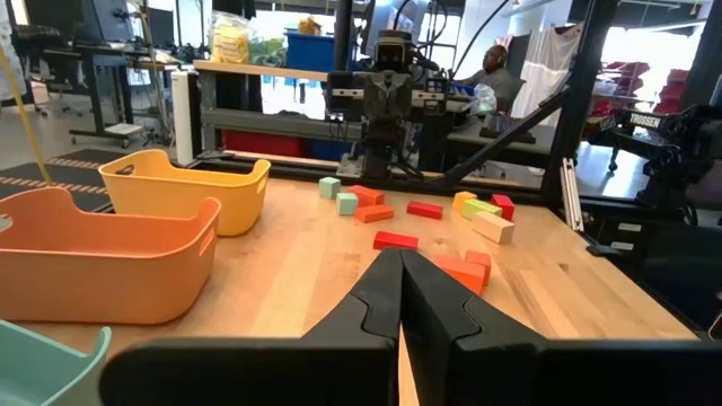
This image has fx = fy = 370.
Question: With the camera turning rightward, would whatever is at the centre of the current view leave the shot later or earlier than the teal bin seen at 49,372?
[A] later [B] earlier
Answer: A

Question: Splitting the image down the middle and listing items per half, on which half's list, left or right, does the teal bin seen at 49,372 not appear?
[A] left [B] right
Answer: B

